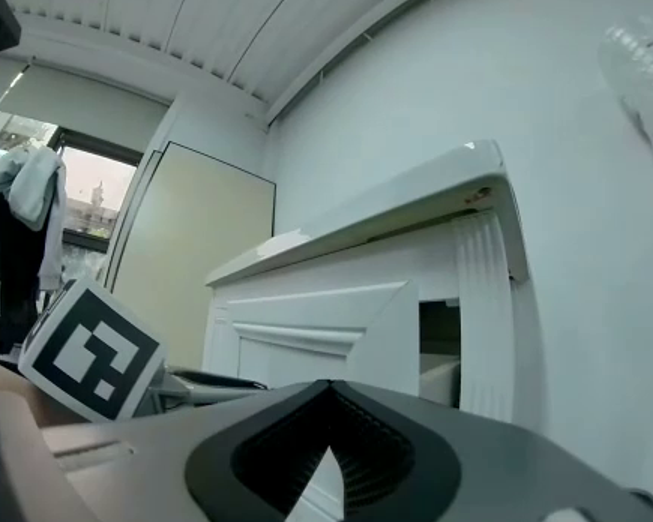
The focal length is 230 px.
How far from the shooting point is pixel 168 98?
1875 mm

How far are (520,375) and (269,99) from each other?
10.202 feet

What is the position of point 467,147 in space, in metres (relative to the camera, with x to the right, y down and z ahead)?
(0.143, -0.119, 0.198)

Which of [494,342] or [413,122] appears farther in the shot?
[413,122]

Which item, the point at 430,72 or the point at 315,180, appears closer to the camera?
the point at 430,72

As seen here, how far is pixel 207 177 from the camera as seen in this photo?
1539mm

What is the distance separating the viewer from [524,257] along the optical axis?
1.084 feet

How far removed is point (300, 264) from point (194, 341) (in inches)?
40.75

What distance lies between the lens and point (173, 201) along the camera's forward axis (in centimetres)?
130.7

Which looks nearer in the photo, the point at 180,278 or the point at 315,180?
the point at 180,278

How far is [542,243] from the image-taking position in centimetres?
46.7

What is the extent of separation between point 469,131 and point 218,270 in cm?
107.5

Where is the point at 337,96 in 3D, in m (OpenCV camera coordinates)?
(0.069, -1.267, 1.546)

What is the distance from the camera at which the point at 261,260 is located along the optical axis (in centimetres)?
50.5

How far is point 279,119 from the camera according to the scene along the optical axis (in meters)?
2.38

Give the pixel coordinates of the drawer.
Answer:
(317, 332)

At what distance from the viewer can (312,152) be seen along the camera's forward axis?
1.57 m

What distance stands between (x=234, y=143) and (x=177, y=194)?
1.07 meters
